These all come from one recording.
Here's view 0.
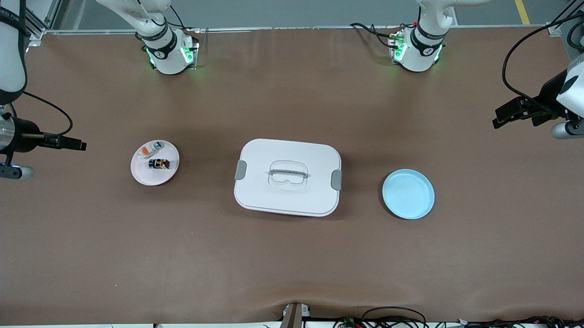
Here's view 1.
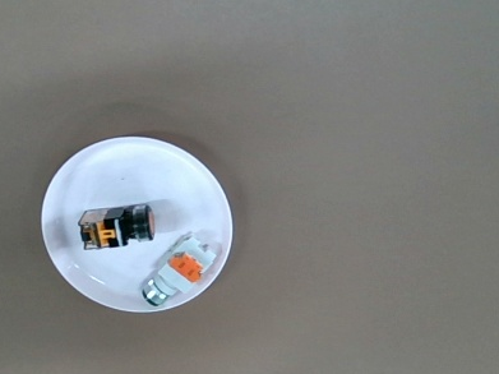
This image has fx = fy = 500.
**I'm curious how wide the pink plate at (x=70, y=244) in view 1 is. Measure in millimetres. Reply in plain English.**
The pink plate at (x=70, y=244) in view 1 is approximately 185 millimetres in width.

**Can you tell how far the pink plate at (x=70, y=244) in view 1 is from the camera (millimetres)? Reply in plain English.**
The camera is separated from the pink plate at (x=70, y=244) in view 1 by 498 millimetres.

